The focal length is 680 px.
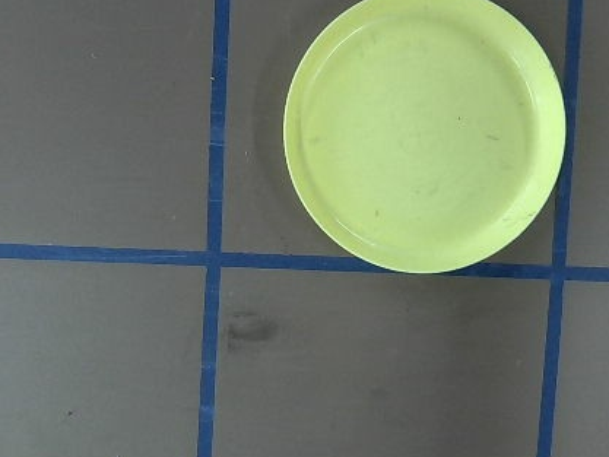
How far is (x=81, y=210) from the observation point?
1.453 feet

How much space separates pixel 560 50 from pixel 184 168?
0.264 meters

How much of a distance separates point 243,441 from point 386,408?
0.101 meters

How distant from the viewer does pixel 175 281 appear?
45.1 centimetres

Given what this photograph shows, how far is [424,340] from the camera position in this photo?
1.532 ft

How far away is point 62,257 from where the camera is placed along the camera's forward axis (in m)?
0.443

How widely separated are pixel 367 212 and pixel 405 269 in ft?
0.149

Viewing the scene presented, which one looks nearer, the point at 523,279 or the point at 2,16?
the point at 2,16

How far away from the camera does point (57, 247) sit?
1.453 feet

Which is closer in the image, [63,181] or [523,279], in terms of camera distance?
[63,181]

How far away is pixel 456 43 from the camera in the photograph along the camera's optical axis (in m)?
0.454

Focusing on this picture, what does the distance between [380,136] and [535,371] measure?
0.643ft

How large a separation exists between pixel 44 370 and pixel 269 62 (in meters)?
0.256

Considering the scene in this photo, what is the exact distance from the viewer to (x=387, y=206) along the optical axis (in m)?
0.456

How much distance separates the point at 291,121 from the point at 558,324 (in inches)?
9.13

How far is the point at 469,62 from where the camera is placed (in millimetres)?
456

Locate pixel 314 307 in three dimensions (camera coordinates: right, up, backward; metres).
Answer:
(0.007, -0.054, -0.460)

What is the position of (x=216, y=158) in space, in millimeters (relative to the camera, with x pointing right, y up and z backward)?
(-58, 47, -449)

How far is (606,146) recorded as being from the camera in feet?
1.545

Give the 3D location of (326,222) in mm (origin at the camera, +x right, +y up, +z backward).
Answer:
(14, 4, -444)
